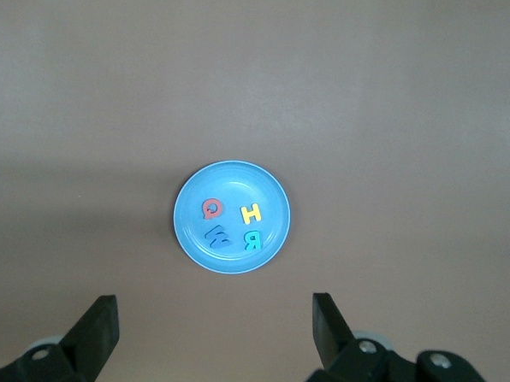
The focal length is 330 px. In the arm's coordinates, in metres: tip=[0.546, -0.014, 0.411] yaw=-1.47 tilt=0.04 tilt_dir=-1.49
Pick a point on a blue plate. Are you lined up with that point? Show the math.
Blue plate: at (231, 213)
Spot straight below the gripper: (219, 185)
Error right in the image ≈ 0.019 m
Error up in the image ≈ -0.049 m
Image right, in the arm's axes = (cos(yaw), sin(yaw)) = (cos(-1.47), sin(-1.47)) = (0.101, -0.995)
Image up, in the arm's axes = (-sin(yaw), cos(yaw)) = (0.995, 0.101)
Move = error right · image right + error up · image up = 0.019 · (0.101, -0.995) + (-0.049) · (0.995, 0.101) = (-0.047, -0.024) m
Goal = tip + move = (0.546, -0.014) + (-0.047, -0.024) = (0.499, -0.038) m
Length of the move = √((-0.047)² + (-0.024)²) = 0.053 m
Lined up (within 0.02 m)? 0.053 ≥ 0.02, so no
